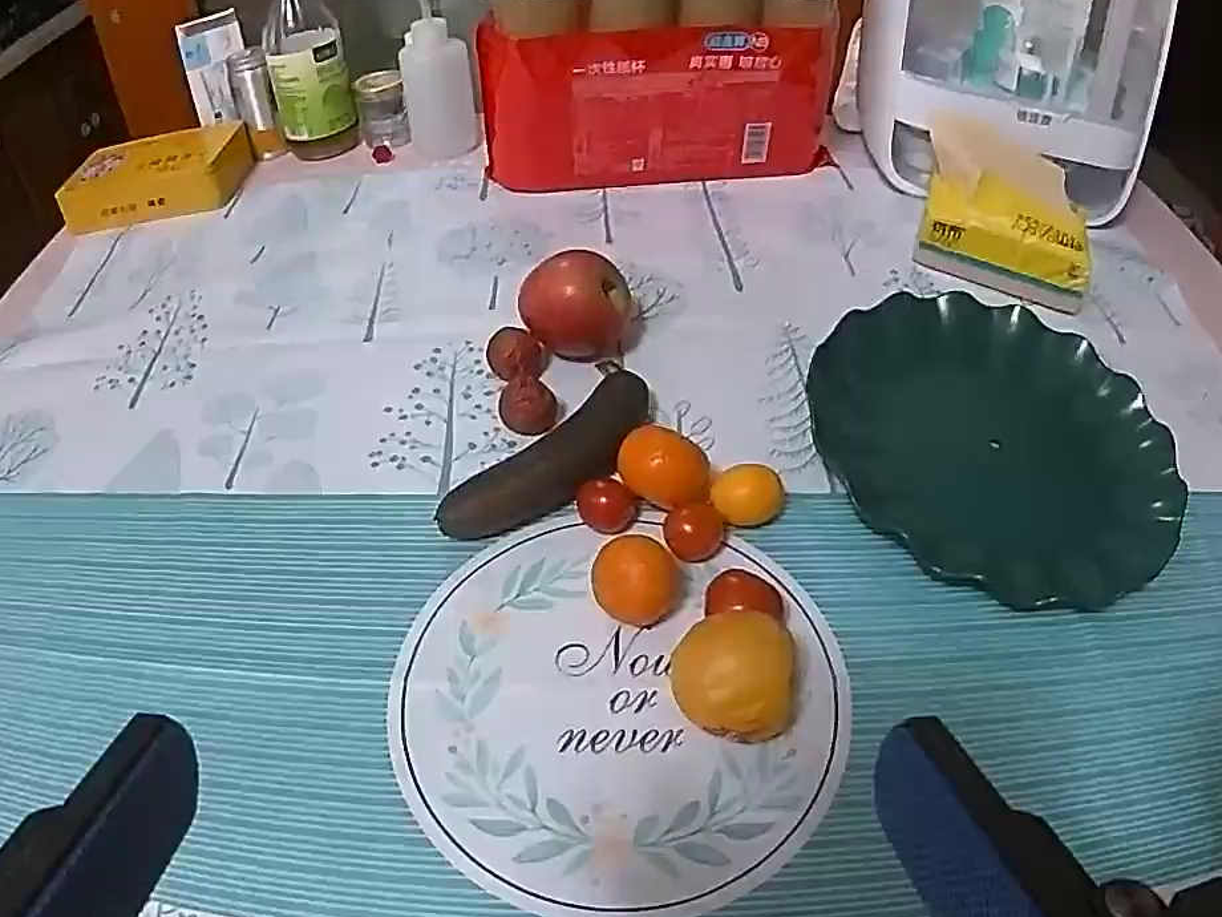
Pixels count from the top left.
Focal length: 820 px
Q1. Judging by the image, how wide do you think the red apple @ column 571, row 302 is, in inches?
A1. about 2.6 in

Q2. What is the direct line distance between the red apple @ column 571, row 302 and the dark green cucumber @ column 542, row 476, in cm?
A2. about 11.5 cm

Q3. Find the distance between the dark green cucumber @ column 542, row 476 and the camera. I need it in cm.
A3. about 39.9 cm

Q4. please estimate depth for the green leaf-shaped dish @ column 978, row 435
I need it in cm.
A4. about 42.0 cm

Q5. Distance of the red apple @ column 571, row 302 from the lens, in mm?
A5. about 454 mm

